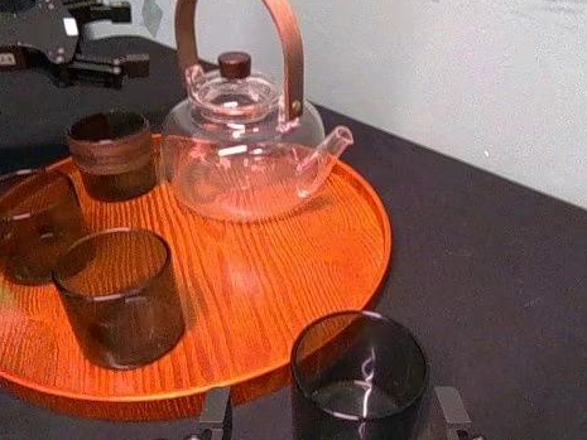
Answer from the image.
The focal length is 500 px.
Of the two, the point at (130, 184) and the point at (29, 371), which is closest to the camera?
the point at (29, 371)

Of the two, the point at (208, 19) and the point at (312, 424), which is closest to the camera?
the point at (312, 424)

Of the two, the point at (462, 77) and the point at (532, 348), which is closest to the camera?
the point at (532, 348)

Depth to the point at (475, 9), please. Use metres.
0.457 m

